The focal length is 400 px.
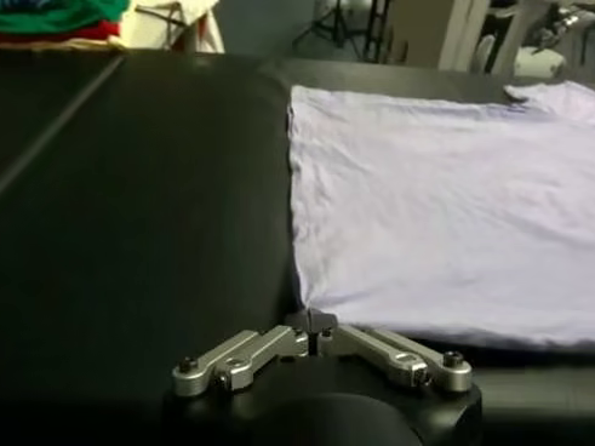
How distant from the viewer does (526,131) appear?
51.7cm

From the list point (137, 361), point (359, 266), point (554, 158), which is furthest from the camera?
point (554, 158)

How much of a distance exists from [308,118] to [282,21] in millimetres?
3592

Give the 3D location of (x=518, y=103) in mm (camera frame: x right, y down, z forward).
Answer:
(323, -175, 584)

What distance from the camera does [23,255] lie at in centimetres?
29.4

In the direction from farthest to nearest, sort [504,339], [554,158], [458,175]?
[554,158], [458,175], [504,339]

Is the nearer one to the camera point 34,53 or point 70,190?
point 70,190

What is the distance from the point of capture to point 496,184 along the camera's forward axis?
1.363ft

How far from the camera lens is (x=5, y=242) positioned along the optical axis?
30.2cm

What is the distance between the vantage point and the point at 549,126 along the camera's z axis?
53.1cm

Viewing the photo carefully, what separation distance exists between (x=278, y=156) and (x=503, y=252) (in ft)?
0.772

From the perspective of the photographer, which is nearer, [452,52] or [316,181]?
[316,181]

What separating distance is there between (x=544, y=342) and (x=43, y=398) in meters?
0.313

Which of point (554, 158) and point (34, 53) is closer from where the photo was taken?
point (554, 158)

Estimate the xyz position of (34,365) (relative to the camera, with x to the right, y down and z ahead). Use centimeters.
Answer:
(-15.6, 8.4, 23.1)

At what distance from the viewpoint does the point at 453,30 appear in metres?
1.265

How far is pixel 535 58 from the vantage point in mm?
2581

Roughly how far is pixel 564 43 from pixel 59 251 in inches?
164.33

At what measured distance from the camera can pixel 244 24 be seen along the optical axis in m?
3.464

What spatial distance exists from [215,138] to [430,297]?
0.286 m

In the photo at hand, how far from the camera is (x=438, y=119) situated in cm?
52.2

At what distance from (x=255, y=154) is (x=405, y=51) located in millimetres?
1446

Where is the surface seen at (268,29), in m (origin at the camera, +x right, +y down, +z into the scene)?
(-0.250, -1.652, 3.395)
